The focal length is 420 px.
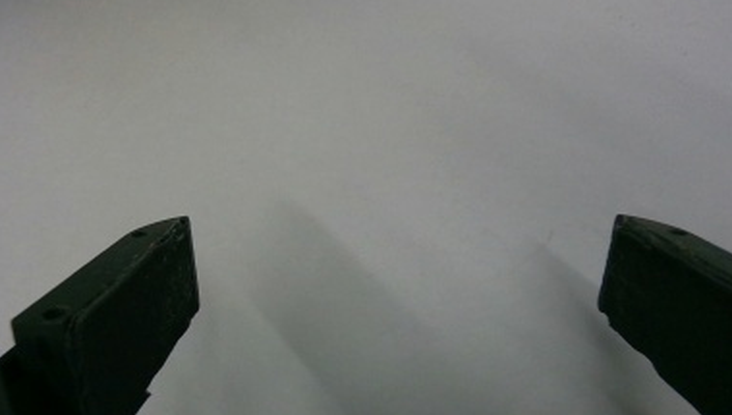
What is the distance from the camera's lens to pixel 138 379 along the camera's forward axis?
0.218ft

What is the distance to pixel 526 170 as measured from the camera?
125 mm

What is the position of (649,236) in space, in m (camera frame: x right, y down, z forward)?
(0.050, 0.005, 0.074)

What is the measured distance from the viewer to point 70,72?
0.529 feet

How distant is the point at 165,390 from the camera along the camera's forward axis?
0.355 feet

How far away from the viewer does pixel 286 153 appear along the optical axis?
13.5 cm

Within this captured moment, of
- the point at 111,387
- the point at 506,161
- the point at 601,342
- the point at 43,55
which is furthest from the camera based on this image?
the point at 43,55

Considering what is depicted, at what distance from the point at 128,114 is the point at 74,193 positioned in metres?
0.033

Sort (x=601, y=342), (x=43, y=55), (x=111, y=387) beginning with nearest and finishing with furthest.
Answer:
(x=111, y=387)
(x=601, y=342)
(x=43, y=55)

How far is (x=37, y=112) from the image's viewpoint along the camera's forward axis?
6.06 inches

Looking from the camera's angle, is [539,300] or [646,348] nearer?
[646,348]

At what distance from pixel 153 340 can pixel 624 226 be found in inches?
3.43

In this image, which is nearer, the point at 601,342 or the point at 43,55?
the point at 601,342

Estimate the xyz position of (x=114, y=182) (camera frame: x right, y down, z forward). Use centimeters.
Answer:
(-8.3, -0.8, 13.7)

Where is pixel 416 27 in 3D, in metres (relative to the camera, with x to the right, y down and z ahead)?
(0.018, -0.066, 0.153)

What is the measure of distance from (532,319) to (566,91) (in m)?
0.075

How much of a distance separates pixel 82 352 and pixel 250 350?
5.9 centimetres

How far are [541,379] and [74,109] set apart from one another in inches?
6.98

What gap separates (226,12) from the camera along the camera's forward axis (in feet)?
0.547

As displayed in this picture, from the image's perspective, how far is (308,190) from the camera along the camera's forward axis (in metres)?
0.129

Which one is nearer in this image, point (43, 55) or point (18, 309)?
point (18, 309)

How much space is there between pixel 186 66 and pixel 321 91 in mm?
55

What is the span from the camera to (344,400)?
0.340ft
